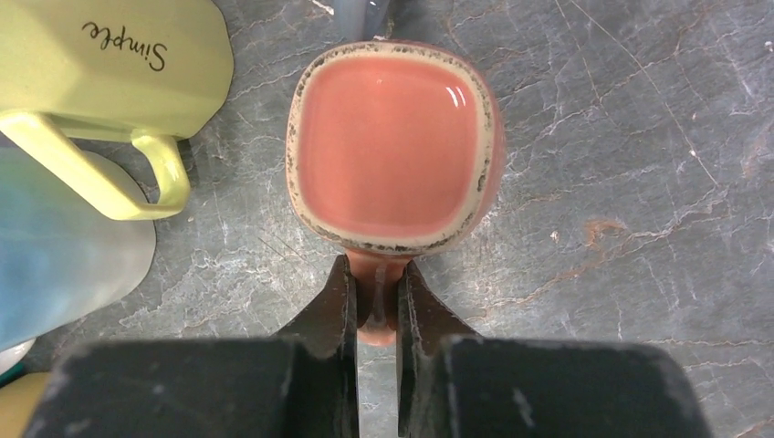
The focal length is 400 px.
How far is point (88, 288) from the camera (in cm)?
17.7
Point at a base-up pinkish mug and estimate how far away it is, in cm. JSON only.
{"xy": [396, 160], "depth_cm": 8.9}
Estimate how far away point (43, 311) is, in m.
0.16
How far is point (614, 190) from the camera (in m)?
0.19
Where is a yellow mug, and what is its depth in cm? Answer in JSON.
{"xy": [117, 66], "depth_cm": 13.2}
